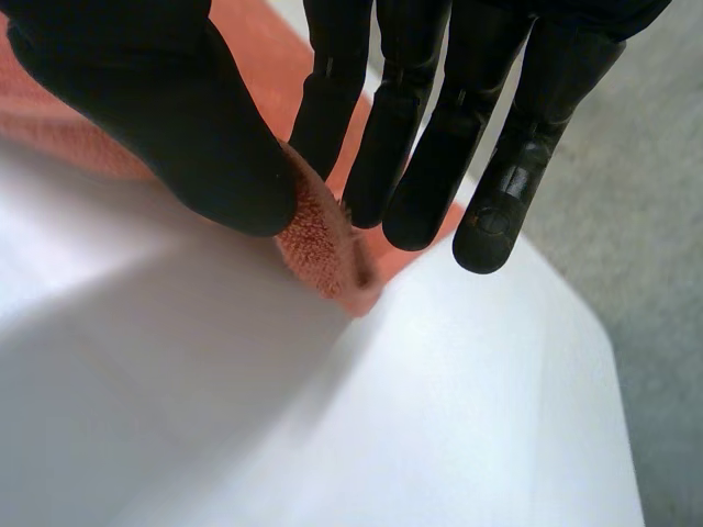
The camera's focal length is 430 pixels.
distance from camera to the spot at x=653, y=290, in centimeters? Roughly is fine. Approx. 56 centimeters.
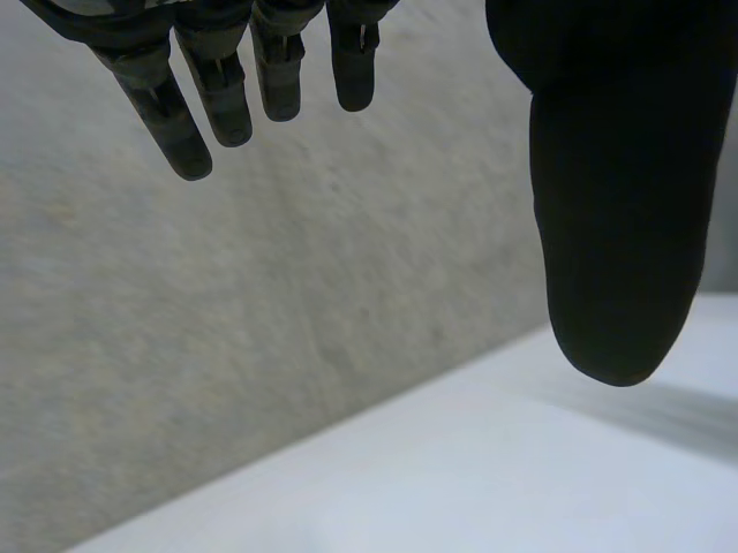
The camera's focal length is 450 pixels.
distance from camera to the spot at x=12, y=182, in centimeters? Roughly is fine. Approx. 54 centimeters.
